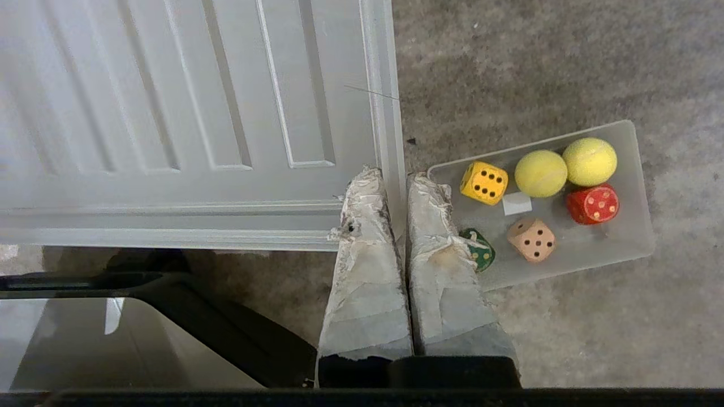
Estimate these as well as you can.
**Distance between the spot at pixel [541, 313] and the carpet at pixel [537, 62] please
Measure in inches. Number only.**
15.1

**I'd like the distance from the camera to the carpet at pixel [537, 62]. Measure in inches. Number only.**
21.0

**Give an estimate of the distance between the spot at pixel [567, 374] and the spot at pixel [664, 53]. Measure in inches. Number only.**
20.1

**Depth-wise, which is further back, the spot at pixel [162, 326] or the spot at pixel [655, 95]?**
spot at pixel [655, 95]

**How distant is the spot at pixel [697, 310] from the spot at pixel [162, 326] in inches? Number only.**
29.3

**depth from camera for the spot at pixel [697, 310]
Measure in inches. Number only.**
22.2

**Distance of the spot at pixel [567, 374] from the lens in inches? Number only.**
23.1

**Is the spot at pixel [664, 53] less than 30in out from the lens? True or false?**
True

